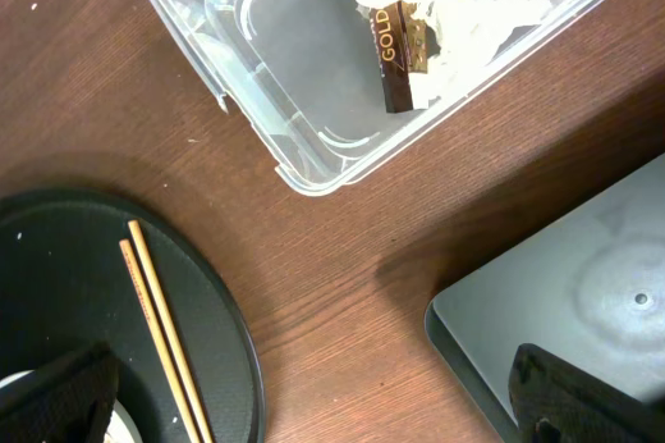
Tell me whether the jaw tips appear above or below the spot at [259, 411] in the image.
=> above
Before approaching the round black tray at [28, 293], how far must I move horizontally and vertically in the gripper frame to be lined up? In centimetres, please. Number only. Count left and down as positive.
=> +27.0, +16.3
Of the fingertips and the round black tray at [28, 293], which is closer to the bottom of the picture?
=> the fingertips
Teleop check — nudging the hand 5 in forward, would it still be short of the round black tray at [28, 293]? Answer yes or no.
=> yes
